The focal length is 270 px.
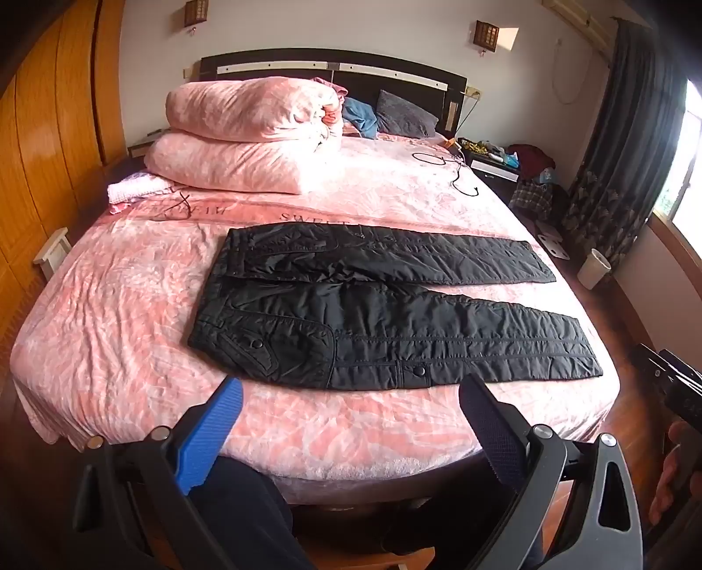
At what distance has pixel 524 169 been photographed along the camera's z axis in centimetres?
168.2

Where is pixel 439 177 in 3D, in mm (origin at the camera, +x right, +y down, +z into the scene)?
(412, -559, 1109)

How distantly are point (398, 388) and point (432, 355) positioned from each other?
0.301 ft

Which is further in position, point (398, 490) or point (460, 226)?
point (460, 226)

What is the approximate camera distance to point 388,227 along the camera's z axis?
28.09 inches

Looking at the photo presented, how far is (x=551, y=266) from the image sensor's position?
786mm

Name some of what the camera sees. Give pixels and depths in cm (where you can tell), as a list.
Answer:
- nightstand [491, 162]: 163.8 cm
- black cable [456, 171]
- wooden wardrobe [48, 153]
- folded pink duvet [246, 136]: 68.2 cm
- pink bed [131, 316]: 41.8 cm

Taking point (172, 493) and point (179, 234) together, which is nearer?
point (172, 493)

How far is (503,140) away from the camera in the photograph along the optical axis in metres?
1.780

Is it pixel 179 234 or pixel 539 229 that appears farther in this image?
pixel 539 229

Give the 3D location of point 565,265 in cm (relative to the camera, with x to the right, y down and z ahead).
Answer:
(182.2, -27.7, 173.3)

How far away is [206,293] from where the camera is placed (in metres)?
0.478

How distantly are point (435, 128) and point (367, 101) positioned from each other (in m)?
0.513

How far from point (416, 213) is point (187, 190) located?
79.4 centimetres

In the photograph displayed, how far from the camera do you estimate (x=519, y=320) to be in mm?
537

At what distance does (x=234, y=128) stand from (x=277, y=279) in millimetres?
556

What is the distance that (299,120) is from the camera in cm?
68.2

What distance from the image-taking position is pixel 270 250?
56.8cm
